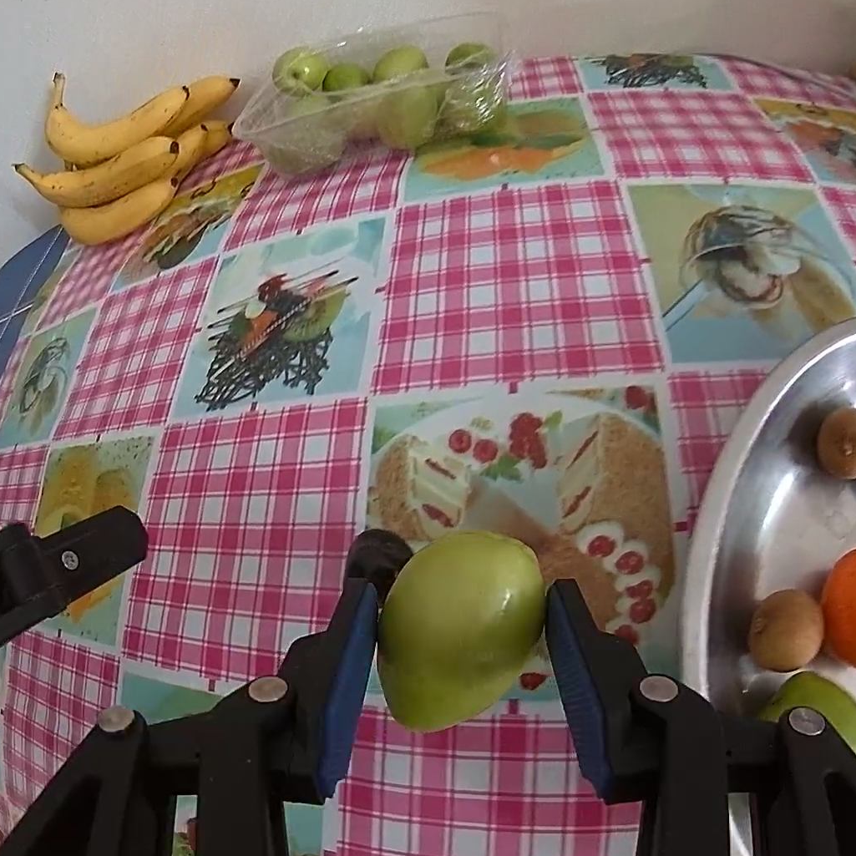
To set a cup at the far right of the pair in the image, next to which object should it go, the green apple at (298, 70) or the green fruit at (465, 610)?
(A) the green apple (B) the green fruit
(B)
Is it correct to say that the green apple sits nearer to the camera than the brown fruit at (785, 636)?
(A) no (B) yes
(A)
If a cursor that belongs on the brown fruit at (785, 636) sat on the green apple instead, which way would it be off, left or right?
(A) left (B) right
(A)
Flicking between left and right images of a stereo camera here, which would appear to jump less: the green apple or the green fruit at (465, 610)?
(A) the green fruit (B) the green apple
(B)
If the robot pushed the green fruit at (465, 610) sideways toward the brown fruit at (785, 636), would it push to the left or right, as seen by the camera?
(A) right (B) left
(A)
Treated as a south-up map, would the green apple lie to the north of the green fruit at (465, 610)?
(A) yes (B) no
(B)
